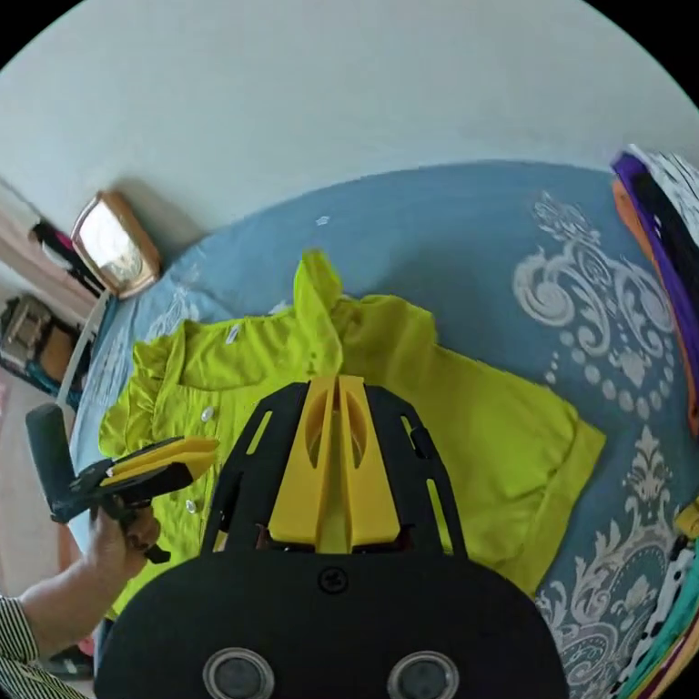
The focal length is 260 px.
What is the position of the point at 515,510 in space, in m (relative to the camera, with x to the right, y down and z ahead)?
(0.135, 0.121, 0.152)

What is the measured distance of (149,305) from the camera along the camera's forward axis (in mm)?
633

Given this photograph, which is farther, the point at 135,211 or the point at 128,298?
the point at 128,298

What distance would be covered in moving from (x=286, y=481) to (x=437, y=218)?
0.39m

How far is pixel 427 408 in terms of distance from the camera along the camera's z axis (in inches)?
8.82

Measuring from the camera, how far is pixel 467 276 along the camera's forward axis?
28.3 centimetres

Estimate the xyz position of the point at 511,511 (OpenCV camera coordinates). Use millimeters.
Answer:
(132, 123, 152)

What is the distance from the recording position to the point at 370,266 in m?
0.34

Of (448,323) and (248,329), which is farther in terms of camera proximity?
(248,329)

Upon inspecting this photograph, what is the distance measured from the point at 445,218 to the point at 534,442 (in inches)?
12.32

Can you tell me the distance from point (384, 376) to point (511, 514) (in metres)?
0.17

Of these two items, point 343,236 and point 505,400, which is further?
point 343,236

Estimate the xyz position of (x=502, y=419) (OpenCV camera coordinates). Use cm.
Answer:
(13.6, 5.7, 19.6)

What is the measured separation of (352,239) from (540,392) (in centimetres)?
32.5

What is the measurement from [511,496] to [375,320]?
0.671 feet

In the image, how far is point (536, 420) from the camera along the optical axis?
18.0 cm

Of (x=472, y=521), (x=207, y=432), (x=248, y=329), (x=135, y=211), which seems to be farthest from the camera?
(x=135, y=211)

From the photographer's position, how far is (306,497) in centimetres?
6.2

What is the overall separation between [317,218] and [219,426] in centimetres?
39.3

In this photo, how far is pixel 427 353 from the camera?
0.24 metres

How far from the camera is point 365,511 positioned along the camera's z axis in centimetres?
5.9

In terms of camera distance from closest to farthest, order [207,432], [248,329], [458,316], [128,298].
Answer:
[458,316] < [207,432] < [248,329] < [128,298]

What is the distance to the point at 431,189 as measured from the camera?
14.97 inches
